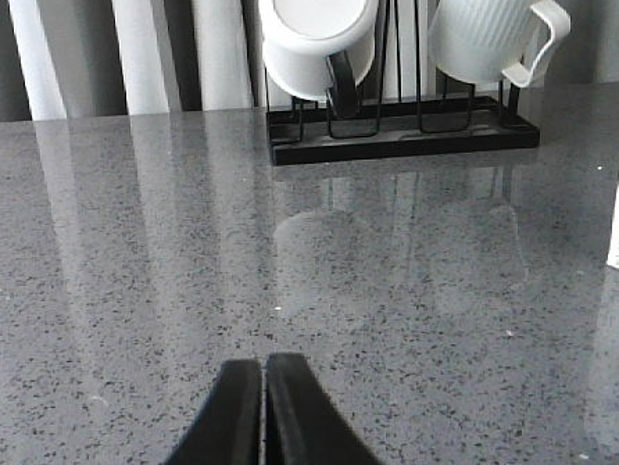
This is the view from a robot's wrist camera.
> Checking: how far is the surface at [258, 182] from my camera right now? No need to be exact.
21 inches.
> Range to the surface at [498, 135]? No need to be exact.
23 inches.
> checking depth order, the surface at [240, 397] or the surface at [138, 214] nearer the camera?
The surface at [240, 397].
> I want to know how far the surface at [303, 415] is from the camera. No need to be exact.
4 inches.
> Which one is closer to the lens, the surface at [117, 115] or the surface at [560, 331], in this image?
The surface at [560, 331].
